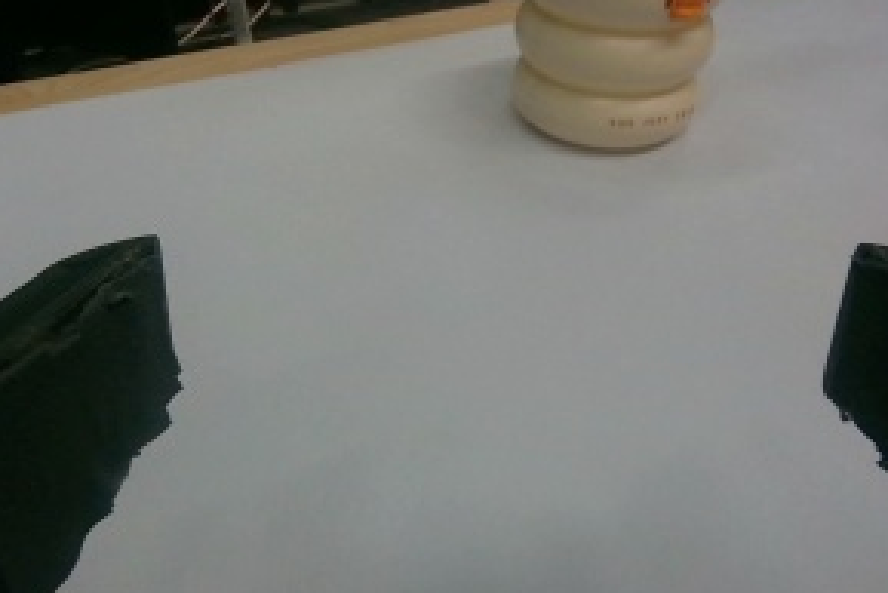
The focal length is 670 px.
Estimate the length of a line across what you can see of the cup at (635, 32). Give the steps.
True size ~ 9.7 cm
Endpoints: (517, 26), (713, 36)
Apparent size = sqrt((713 - 517)**2 + (36 - 26)**2) = 196 px
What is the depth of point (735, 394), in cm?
23.0
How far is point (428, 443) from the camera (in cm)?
21.5
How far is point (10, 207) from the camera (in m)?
0.317
